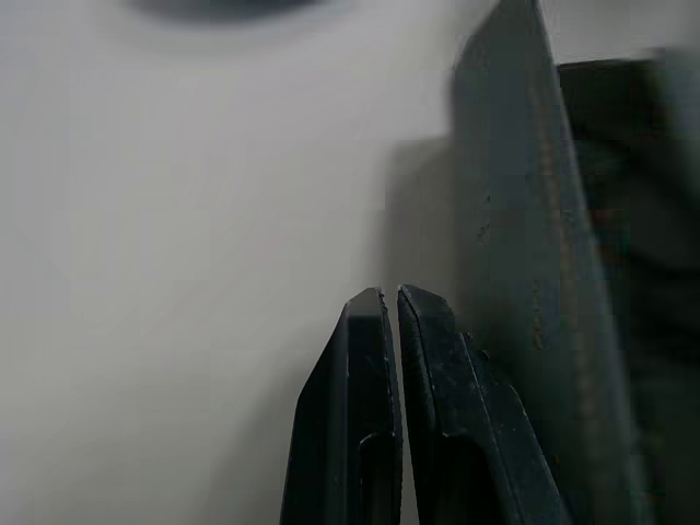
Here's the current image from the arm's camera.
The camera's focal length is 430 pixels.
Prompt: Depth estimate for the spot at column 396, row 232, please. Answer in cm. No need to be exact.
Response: 15

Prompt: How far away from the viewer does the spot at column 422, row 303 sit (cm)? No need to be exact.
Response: 8

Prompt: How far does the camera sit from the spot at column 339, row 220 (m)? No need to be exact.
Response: 0.16

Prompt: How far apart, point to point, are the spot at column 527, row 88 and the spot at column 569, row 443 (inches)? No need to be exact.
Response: 3

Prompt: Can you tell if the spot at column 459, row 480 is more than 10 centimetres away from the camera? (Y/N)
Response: N

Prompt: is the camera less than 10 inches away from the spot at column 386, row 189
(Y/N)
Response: Y

